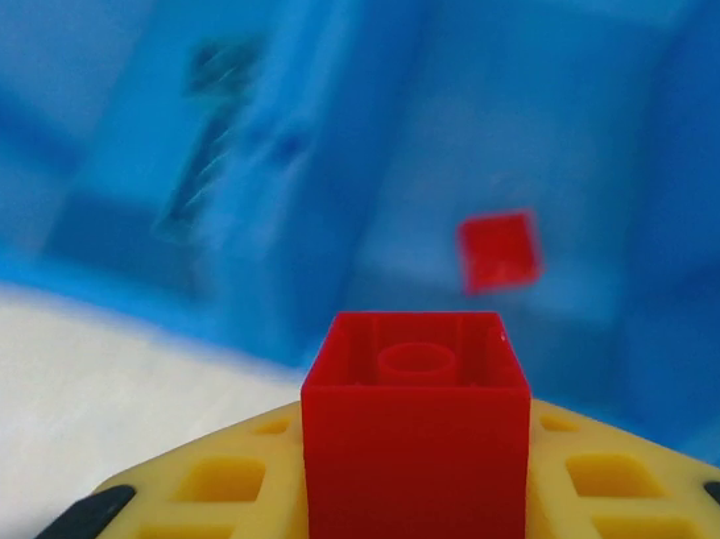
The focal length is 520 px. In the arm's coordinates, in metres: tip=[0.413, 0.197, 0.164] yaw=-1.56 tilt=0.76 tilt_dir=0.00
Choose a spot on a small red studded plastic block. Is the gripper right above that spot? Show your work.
Small red studded plastic block: pixel (416, 430)
Where the gripper would land: (414, 429)
Error right in the image ≈ 0.000 m
Error up in the image ≈ 0.002 m
Image right, in the arm's axes = (cos(yaw), sin(yaw)) = (cos(-1.56), sin(-1.56)) = (0.011, -1.000)
Image up, in the arm's axes = (-sin(yaw), cos(yaw)) = (1.000, 0.011)
Move = error right * image right + error up * image up = 0.000 * (0.011, -1.000) + 0.002 * (1.000, 0.011) = (0.002, 0.000) m
New position = tip + move = (0.413, 0.197) + (0.002, 0.000) = (0.415, 0.197) m
Length of the move = sqrt(0.002^2 + 0.000^2) = 0.002 m
Lined up (within 0.02 m)? 0.002 < 0.02, so yes
